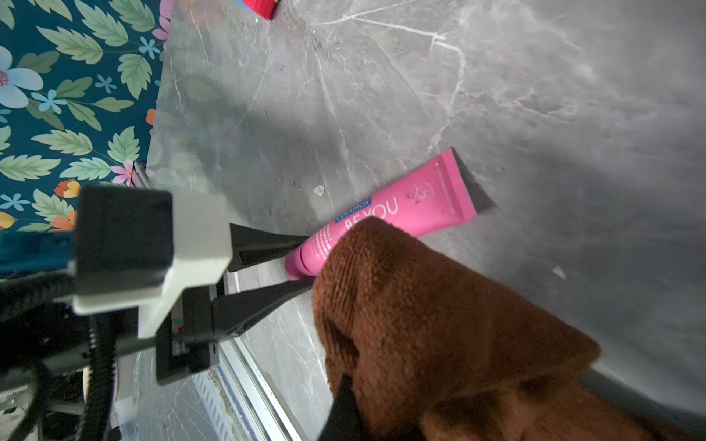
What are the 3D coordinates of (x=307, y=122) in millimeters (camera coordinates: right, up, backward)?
(-51, 82, -233)

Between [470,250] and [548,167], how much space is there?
0.185ft

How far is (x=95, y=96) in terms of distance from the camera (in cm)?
49.0

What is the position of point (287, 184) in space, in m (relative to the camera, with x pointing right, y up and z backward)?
(-0.074, 0.029, -0.248)

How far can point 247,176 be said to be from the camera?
0.960 ft

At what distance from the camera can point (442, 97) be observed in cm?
15.8

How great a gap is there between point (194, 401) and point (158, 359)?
0.952ft

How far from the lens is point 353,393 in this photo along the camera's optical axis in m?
0.068

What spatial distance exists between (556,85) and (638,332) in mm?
113

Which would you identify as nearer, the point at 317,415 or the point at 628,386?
the point at 628,386

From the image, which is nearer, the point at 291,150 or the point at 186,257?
the point at 186,257

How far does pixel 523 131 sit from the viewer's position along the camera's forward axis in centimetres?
13.3

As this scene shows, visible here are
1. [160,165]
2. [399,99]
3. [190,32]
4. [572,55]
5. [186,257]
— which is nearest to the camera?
[186,257]

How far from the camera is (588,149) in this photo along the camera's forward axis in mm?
117

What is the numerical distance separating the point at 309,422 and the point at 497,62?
11.67 inches

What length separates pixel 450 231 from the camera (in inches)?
6.05

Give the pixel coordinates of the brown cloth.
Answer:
[439,323]

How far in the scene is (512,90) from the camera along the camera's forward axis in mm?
136
